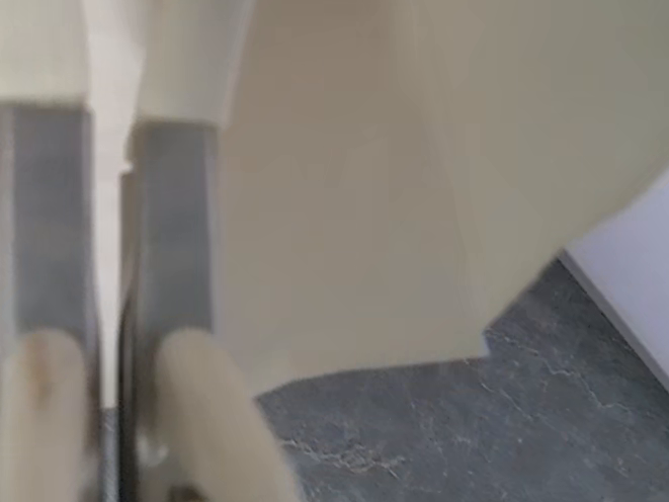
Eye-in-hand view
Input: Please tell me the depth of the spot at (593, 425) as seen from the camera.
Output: The camera is 31.0 centimeters from the spot at (593, 425).
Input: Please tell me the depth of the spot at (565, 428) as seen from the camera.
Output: The camera is 30.3 centimeters from the spot at (565, 428).
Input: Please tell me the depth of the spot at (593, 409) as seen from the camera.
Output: The camera is 31.0 centimeters from the spot at (593, 409).
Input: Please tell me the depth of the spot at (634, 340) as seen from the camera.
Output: The camera is 30.8 centimeters from the spot at (634, 340).
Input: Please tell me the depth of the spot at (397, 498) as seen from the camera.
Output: The camera is 26.5 centimeters from the spot at (397, 498).
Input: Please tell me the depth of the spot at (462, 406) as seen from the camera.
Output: The camera is 27.8 centimeters from the spot at (462, 406).
